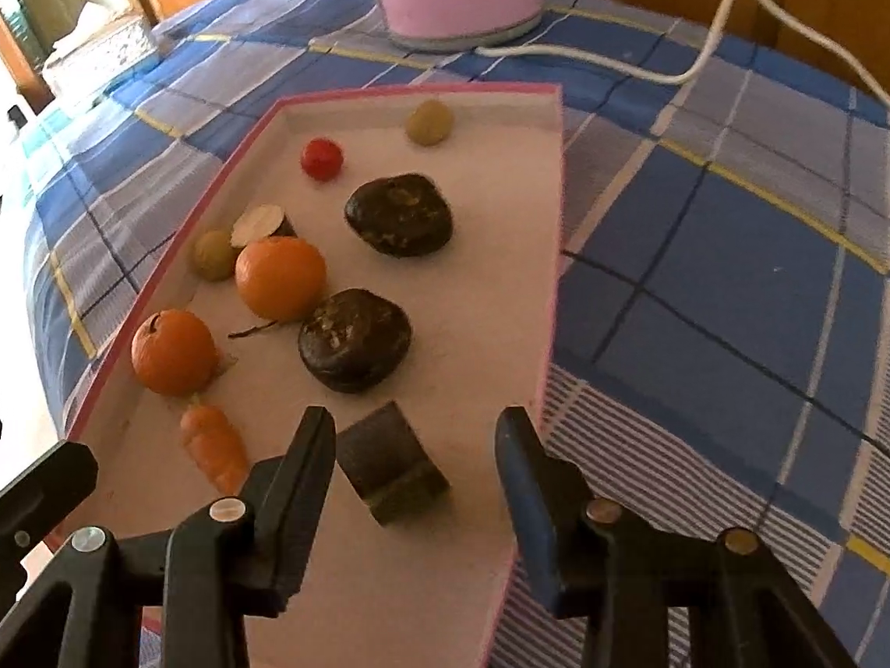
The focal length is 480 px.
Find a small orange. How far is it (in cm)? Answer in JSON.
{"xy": [279, 272], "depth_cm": 19.6}
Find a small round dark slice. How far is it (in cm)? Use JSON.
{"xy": [357, 336], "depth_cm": 17.5}
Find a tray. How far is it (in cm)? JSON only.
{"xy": [383, 638], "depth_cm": 13.0}
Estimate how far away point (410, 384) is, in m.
0.19
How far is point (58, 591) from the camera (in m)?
0.05
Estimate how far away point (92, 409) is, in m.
0.18
